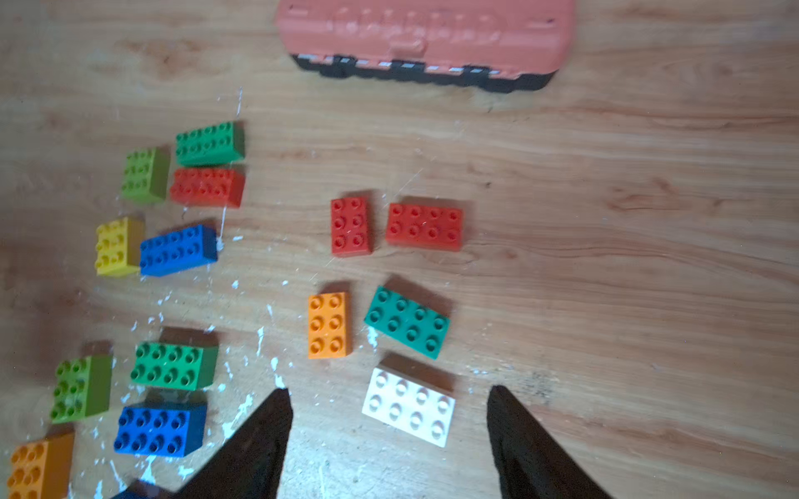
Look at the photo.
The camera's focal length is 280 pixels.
### If the arm picks up objects in order from the left of the image to the right, which does it grab first, the dark green plastic brick located at (170, 366) or the white plastic brick located at (400, 402)?
[A] the white plastic brick [B] the dark green plastic brick
B

### If you flipped this picture across its vertical axis, on which side of the white plastic brick located at (400, 402) would the dark green plastic brick located at (170, 366) be: left or right?
[A] left [B] right
B

